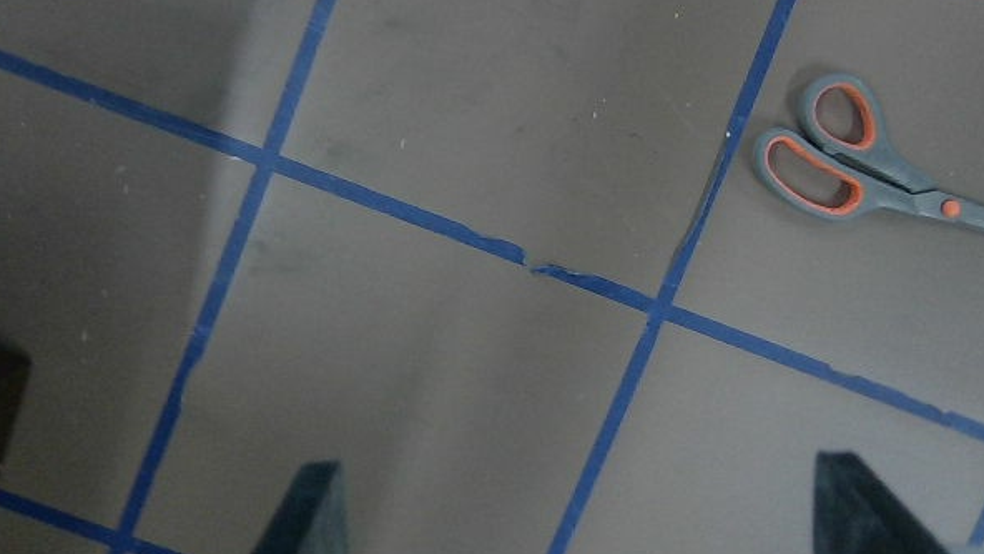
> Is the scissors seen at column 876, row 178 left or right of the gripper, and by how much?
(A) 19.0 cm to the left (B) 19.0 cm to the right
B
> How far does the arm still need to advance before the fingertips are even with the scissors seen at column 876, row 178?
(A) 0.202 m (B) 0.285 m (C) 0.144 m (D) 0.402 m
B
